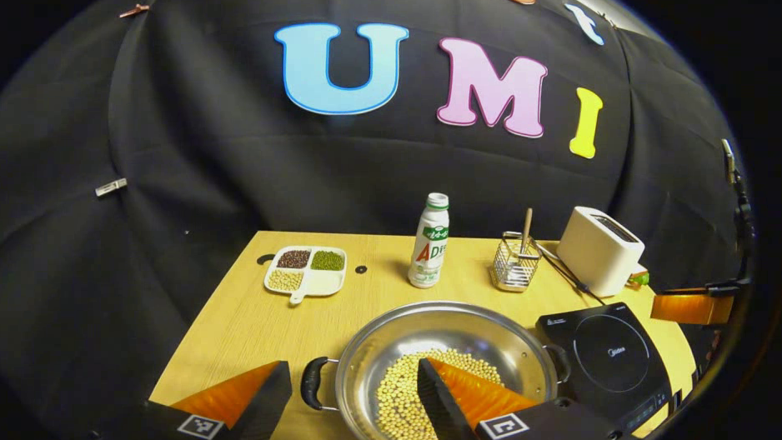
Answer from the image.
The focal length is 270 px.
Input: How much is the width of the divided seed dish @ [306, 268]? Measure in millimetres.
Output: My estimate is 161 millimetres.
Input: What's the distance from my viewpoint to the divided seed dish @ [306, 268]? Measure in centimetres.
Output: It's roughly 52.9 centimetres from the lens.
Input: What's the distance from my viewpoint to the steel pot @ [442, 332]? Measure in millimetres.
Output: That's 358 millimetres.
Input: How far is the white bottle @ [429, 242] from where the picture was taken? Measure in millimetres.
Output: The white bottle @ [429, 242] sits about 456 millimetres away.
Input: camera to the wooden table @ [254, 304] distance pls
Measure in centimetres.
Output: Maybe 45.4 centimetres.
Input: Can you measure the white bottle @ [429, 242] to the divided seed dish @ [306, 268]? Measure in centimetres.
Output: Roughly 24.8 centimetres.
